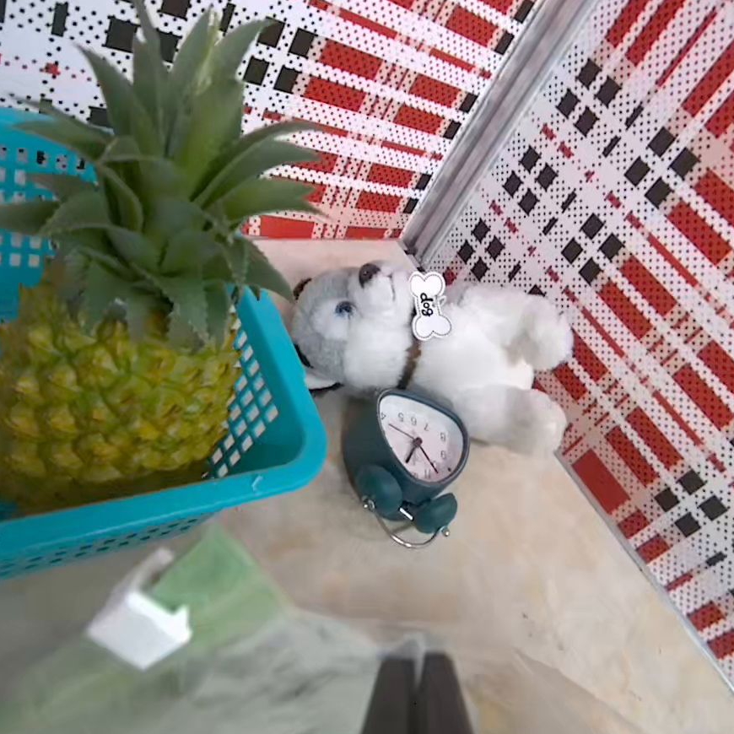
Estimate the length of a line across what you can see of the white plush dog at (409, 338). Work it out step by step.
Physical size ≈ 20.7 cm
Opposite edges: (295, 304), (533, 375)
Apparent size = √((533 - 295)² + (375 - 304)²) = 248 px
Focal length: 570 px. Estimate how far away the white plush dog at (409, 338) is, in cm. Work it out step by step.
Depth = focal length · physical size / apparent size = 570 · 20.7 / 248 = 47.6 cm
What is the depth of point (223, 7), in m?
0.429
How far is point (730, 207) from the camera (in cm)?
54.1
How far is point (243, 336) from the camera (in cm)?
34.9
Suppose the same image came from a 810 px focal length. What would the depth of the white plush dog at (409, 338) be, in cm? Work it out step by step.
Depth = focal length · physical size / apparent size = 810 · 20.7 / 248 = 67.6 cm
